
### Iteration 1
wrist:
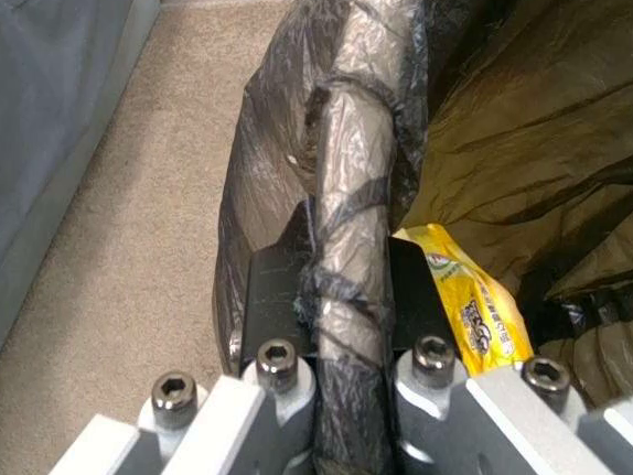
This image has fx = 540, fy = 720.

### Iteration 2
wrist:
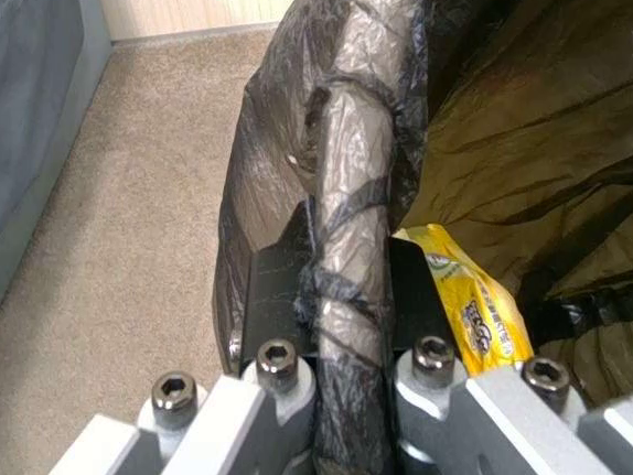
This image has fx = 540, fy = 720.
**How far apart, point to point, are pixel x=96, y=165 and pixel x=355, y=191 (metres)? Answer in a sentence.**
The estimated distance from pixel x=355, y=191 to pixel x=96, y=165 is 0.792 m.

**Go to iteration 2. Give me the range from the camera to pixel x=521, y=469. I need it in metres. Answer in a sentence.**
Pixel x=521, y=469 lies at roughly 0.078 m from the camera.

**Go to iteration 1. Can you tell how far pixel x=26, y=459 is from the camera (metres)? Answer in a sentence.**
The camera is separated from pixel x=26, y=459 by 0.527 m.

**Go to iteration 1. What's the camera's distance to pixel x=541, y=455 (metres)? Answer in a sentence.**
The range from the camera to pixel x=541, y=455 is 0.078 m.

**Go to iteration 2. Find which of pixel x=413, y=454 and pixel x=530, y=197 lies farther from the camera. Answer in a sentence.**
Depth comparison of pixel x=413, y=454 and pixel x=530, y=197: the farther is pixel x=530, y=197.

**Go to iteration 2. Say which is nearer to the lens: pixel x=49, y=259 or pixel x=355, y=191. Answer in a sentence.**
Between pixel x=49, y=259 and pixel x=355, y=191, the one more in the foreground is pixel x=355, y=191.

